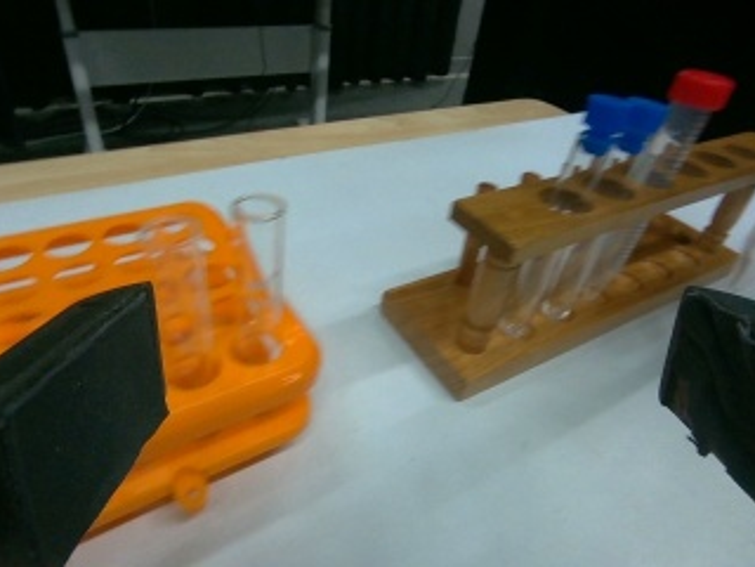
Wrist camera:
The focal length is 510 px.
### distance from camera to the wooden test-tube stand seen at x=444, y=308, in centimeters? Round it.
The distance between the lens and the wooden test-tube stand seen at x=444, y=308 is 26 centimeters.

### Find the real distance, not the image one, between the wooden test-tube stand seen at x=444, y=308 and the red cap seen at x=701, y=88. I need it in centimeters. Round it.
The vector from the wooden test-tube stand seen at x=444, y=308 to the red cap seen at x=701, y=88 has a length of 14 centimeters.

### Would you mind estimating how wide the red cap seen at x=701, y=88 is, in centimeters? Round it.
The true width of the red cap seen at x=701, y=88 is 2 centimeters.

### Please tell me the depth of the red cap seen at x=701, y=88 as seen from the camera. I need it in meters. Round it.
From where the picture was taken, the red cap seen at x=701, y=88 is about 0.21 meters away.

